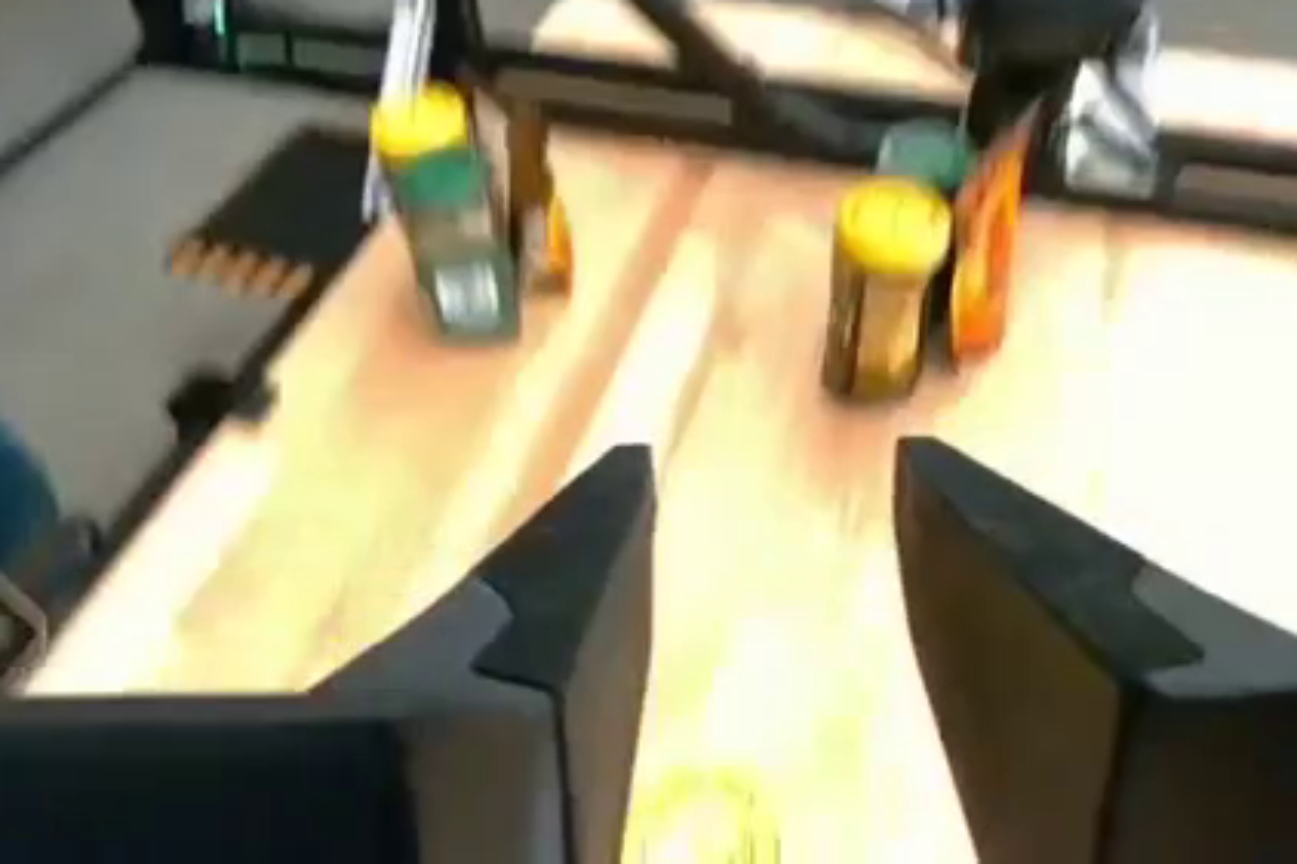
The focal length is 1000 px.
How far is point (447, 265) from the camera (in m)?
0.491
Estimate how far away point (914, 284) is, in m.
0.427
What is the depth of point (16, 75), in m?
2.476
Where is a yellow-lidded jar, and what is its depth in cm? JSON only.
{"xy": [892, 219], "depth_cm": 42.7}
